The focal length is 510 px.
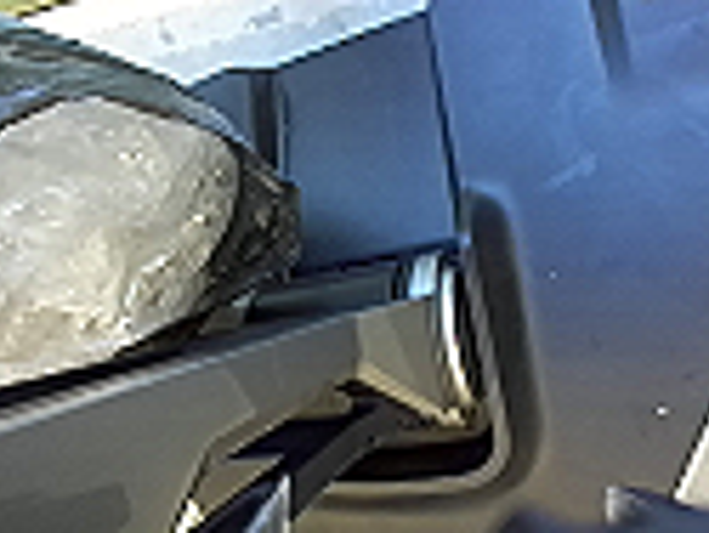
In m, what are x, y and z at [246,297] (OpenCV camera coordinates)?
(-0.068, 0.020, 0.331)

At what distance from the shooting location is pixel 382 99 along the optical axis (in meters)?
0.463

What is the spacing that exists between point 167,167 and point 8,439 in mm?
170

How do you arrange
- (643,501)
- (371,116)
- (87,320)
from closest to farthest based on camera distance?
(643,501), (87,320), (371,116)

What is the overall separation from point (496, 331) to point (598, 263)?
0.086 metres

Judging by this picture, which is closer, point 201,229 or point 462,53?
point 201,229

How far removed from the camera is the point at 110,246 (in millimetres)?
241

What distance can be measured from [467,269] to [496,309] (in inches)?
1.40

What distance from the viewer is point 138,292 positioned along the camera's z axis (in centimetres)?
25.4

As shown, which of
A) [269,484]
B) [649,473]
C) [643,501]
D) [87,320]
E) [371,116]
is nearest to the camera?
[643,501]

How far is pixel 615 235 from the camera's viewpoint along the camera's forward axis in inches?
13.93

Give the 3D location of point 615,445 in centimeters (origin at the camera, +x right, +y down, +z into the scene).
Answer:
(17.5, 12.0, 33.6)

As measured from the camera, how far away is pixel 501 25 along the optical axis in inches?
16.10

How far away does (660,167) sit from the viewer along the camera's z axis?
0.350m

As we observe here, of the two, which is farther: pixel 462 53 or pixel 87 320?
pixel 462 53

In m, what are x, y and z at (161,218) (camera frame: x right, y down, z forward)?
(-0.095, -0.024, 0.260)

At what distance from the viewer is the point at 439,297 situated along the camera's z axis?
1.128 feet

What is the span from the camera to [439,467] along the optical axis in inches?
14.09

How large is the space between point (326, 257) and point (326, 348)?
0.241m

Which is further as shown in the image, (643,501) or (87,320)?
(87,320)

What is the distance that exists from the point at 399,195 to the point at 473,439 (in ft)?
0.664

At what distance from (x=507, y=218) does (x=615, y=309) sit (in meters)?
0.099

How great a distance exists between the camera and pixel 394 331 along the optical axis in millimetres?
282
